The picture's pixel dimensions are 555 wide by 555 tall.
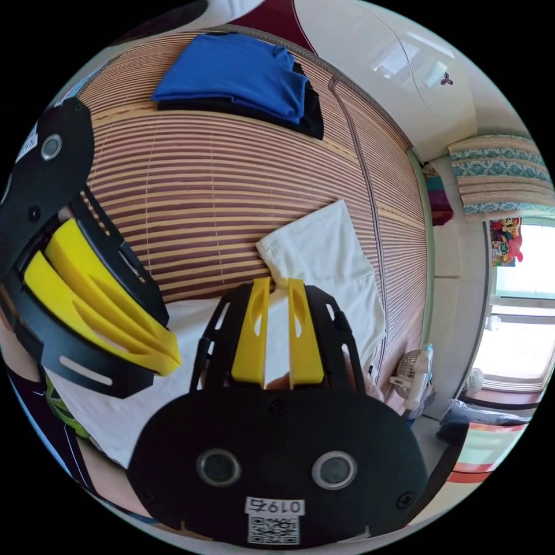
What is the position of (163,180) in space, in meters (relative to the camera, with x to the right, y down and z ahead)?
(-0.152, -0.136, 0.155)

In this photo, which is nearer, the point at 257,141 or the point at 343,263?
the point at 257,141

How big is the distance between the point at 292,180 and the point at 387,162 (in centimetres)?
60.3

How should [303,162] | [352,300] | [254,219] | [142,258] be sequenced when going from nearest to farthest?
[142,258]
[254,219]
[303,162]
[352,300]

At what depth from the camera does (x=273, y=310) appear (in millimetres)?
231

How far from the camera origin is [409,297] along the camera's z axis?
609 mm

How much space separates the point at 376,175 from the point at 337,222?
13.46 inches

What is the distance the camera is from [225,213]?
20.6 cm

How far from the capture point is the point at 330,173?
312 mm

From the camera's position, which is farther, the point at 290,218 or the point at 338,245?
the point at 338,245

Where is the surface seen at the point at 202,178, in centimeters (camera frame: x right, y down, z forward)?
(-10.7, -14.6, 18.3)

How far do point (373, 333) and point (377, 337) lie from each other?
0.073 feet

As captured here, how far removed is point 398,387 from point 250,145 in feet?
3.743

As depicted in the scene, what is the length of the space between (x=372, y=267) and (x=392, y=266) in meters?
0.195

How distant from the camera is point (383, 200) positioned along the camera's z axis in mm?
445

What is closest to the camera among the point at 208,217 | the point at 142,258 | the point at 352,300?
the point at 142,258

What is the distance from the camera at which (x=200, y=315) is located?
18.6 centimetres

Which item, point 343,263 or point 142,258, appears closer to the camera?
point 142,258

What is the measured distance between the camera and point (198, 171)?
0.584 feet

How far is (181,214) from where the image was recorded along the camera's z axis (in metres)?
0.174

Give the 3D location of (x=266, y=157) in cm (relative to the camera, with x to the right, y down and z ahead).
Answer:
(-2.3, -21.7, 23.0)

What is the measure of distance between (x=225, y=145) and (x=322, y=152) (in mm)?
233

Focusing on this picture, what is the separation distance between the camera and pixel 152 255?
0.522ft
